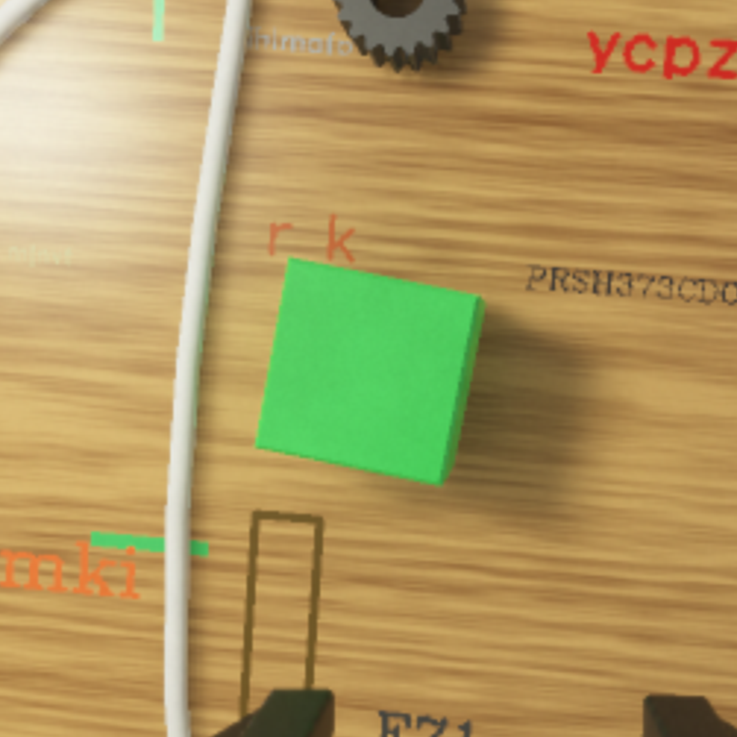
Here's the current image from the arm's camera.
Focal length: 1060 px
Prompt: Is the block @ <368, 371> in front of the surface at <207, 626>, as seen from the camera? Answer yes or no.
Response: Yes

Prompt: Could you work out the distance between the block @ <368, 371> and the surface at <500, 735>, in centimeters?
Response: ~11.4 cm

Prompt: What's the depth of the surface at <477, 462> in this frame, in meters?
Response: Roughly 0.283 m.

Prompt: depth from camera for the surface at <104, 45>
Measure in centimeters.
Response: It's roughly 29.4 cm from the lens.

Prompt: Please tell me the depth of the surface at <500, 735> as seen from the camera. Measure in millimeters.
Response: Maybe 284 mm.

